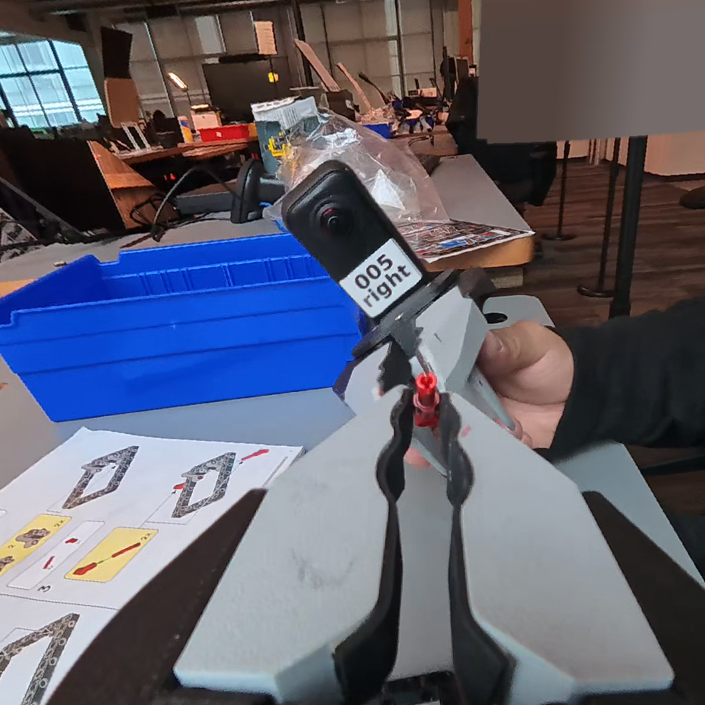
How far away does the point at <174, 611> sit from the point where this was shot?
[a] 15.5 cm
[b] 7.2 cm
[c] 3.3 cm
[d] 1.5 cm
b

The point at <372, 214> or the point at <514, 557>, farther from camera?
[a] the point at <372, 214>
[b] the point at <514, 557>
a

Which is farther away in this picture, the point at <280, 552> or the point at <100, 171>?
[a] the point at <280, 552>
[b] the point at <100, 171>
b

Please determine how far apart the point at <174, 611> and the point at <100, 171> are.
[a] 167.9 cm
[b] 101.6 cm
b

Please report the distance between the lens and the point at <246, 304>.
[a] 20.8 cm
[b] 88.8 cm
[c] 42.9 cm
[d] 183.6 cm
c

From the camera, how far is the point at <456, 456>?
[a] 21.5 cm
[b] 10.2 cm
b

